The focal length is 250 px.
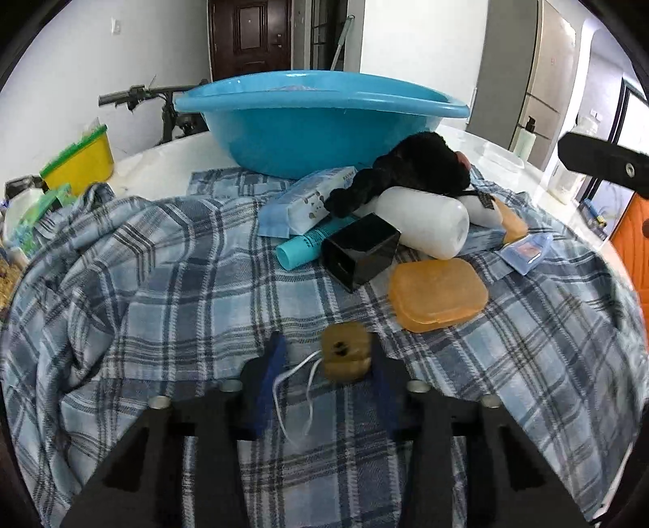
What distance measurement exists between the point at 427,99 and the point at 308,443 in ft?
1.331

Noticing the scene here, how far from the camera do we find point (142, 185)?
0.250 metres

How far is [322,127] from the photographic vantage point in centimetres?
16.2

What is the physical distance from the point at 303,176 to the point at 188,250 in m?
0.123

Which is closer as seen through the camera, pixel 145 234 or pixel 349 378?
pixel 349 378

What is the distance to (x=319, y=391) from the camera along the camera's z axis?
0.113 meters

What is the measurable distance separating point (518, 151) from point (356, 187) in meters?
1.800

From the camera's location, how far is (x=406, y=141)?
14.9 cm

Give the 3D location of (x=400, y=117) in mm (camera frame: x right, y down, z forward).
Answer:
(59, -122, 159)

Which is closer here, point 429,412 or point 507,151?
point 429,412

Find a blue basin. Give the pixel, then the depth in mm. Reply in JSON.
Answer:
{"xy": [308, 134], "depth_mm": 170}

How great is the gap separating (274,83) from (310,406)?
1.473ft

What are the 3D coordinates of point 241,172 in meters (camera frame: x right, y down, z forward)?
(-0.089, -0.109, 0.243)

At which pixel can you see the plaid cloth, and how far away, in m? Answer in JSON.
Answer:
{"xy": [162, 284], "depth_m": 0.144}

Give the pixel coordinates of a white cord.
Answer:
[295, 369]

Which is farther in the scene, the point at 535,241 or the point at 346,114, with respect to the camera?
the point at 535,241

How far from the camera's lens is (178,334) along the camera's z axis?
12.8 cm

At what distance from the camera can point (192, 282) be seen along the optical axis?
152mm

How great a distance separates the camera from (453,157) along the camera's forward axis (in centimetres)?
13.8

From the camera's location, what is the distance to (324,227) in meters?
0.168
